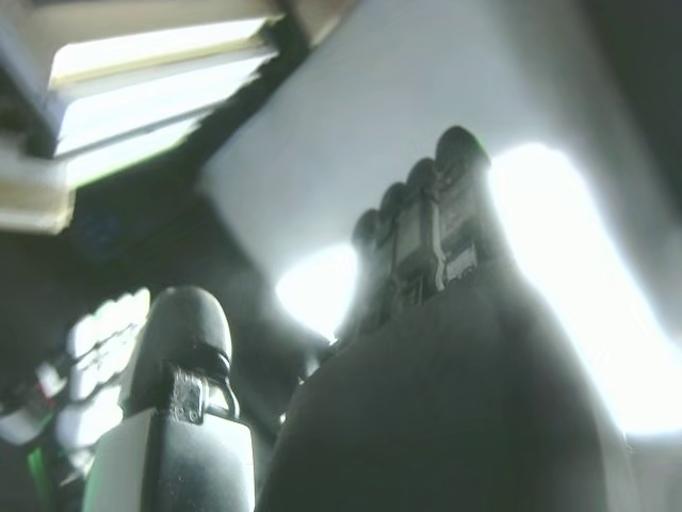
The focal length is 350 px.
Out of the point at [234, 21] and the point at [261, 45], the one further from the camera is the point at [261, 45].
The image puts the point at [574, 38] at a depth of 11.3 inches.
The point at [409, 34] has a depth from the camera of 12.1 inches.
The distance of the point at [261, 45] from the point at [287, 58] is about 5.2 inches.
